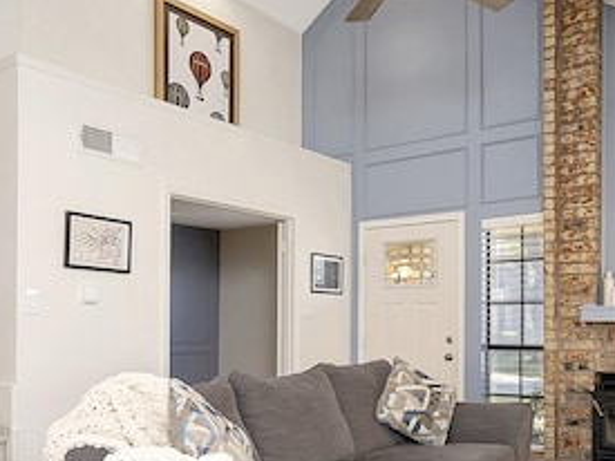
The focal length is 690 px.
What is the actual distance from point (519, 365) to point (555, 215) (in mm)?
1204

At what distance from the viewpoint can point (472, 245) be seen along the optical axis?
552 centimetres

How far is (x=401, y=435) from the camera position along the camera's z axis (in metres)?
3.91

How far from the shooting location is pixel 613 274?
479 cm

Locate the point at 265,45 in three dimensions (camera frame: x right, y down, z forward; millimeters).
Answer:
(-354, -1603, 6366)

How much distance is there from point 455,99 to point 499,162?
698 mm

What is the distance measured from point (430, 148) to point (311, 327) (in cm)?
182

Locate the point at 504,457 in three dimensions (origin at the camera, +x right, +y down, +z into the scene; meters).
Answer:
(1.09, 1.26, 3.61)

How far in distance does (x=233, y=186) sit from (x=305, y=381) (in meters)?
2.05

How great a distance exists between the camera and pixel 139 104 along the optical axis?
4671 mm

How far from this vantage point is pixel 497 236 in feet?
17.9

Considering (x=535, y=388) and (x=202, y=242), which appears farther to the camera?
(x=202, y=242)

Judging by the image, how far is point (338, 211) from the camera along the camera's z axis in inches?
243

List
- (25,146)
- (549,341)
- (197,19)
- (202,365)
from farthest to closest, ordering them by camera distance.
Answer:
(202,365) → (197,19) → (549,341) → (25,146)

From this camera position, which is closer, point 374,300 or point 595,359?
point 595,359

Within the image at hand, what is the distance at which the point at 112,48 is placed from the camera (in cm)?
502

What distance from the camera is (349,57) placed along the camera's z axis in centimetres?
648

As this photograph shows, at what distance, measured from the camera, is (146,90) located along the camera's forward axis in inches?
206

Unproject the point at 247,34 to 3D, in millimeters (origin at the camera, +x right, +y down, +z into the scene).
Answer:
(-496, -1648, 6192)

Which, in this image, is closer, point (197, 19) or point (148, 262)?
point (148, 262)

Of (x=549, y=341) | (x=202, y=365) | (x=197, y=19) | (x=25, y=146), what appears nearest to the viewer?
(x=25, y=146)

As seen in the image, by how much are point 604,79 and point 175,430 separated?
4.05 metres

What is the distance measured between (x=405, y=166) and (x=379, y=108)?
2.01ft
